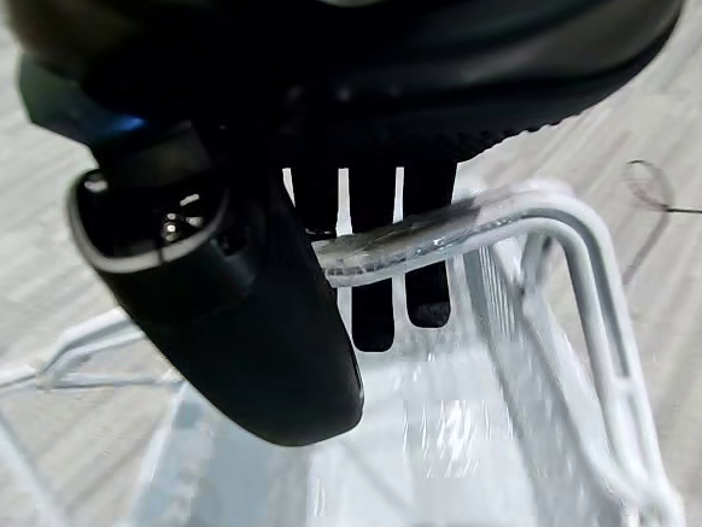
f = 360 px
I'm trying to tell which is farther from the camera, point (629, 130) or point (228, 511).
Point (629, 130) is more distant.
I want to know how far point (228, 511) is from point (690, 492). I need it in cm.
Approximately 60.7 cm.
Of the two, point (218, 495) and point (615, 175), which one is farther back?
Point (615, 175) is deeper.
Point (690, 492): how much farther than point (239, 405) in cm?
That's about 40.6 cm.
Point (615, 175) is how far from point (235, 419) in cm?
About 107.1 cm apart.
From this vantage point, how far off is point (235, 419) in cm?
Point (235, 419) sits about 8.0 cm away.
